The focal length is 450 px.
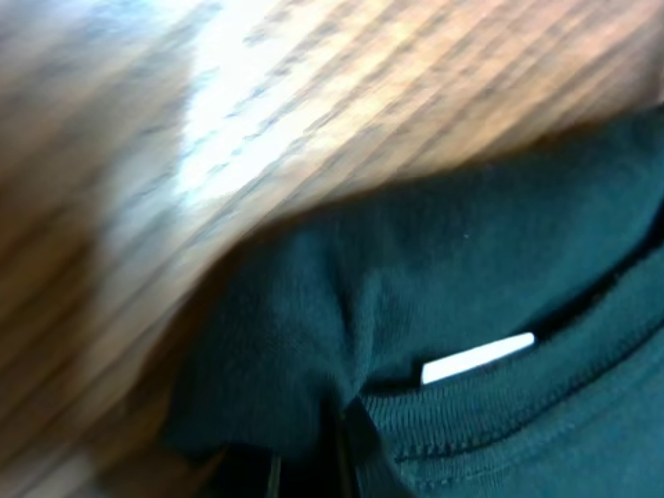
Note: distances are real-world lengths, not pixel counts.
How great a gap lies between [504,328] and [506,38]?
0.246 feet

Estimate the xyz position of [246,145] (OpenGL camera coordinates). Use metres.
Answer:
(-0.016, 0.019, -0.084)

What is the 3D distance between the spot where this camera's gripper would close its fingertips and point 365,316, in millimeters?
24

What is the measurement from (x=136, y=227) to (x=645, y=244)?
15.8 centimetres

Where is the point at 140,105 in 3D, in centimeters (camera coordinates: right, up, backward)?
(-3.2, 2.4, -7.2)

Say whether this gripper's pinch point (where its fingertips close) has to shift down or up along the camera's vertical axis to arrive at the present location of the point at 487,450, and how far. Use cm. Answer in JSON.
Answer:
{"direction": "down", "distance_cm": 2.5}

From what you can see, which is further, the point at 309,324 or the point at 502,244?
the point at 502,244

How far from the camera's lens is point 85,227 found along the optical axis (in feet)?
0.240

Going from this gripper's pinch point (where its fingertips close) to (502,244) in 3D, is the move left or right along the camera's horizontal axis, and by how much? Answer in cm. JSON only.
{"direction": "right", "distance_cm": 4.8}

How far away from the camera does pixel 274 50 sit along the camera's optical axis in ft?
0.267

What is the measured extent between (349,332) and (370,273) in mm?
13

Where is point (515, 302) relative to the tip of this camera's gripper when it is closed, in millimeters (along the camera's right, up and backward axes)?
(55, 20, -28)

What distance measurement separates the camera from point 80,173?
0.231ft

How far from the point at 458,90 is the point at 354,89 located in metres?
0.029

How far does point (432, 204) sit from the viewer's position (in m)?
0.105

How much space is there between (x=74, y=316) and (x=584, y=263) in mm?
133

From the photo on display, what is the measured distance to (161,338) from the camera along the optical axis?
0.283 ft

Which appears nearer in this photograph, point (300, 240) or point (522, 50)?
point (300, 240)

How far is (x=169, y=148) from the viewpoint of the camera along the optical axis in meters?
0.077

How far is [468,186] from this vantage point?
0.363ft

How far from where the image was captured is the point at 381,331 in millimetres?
102

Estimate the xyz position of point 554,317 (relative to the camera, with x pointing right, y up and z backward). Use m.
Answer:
(0.067, -0.021, -0.140)

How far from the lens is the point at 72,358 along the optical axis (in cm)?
7.8

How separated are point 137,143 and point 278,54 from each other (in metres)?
0.030

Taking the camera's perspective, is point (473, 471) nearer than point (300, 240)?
No
